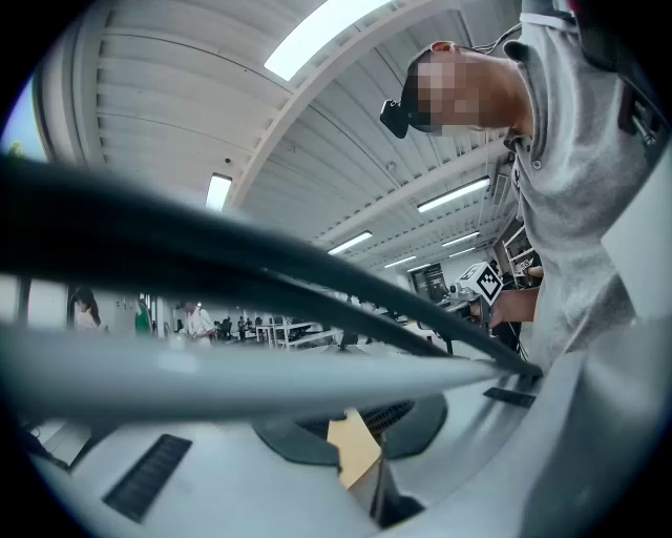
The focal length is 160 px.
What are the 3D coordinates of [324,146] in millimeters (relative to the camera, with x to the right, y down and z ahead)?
(-143, -1326, 1470)

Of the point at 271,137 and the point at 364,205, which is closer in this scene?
the point at 271,137

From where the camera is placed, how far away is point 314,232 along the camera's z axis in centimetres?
331.7

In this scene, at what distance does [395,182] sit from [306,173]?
1320 mm

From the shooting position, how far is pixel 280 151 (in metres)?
1.423

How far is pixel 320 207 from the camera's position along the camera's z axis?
2532 millimetres

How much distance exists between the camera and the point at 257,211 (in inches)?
90.40

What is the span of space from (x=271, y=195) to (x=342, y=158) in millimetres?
1108

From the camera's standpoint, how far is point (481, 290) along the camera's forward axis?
9.45 inches

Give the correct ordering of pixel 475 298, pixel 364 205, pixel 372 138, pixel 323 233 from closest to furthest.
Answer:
pixel 475 298, pixel 372 138, pixel 364 205, pixel 323 233

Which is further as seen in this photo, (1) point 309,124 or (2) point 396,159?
(2) point 396,159

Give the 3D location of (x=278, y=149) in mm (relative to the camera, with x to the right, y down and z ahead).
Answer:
(-630, -1264, 1395)

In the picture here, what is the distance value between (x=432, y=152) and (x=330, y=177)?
1.390 meters

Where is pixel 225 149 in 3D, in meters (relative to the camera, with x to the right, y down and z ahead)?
(-1.149, -1.214, 1.186)

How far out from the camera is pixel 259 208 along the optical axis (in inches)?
88.28

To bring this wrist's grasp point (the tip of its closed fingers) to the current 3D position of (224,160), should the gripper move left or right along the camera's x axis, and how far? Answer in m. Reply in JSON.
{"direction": "left", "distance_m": 1.236}

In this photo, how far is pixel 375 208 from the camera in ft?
8.530

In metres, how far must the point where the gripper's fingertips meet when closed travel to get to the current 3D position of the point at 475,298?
0.278

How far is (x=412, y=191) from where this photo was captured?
85.20 inches

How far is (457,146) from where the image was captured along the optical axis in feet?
4.814

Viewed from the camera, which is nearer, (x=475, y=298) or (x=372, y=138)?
(x=475, y=298)

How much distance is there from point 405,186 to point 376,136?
3.443 feet

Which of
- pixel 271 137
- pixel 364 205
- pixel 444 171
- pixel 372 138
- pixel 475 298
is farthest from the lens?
pixel 364 205

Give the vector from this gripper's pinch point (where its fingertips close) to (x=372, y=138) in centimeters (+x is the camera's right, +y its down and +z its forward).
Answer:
(35.9, -146.9, 130.5)

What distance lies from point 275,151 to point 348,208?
153.2 cm

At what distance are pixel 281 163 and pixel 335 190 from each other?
0.866 meters
